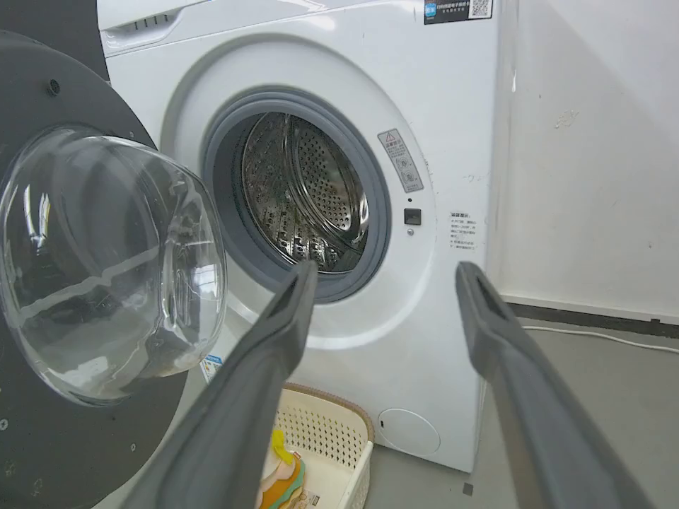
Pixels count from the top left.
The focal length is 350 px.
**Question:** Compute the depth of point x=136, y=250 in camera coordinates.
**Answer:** 15.0 inches

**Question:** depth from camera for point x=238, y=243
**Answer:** 25.2 inches

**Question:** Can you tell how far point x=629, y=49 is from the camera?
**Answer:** 24.5 inches

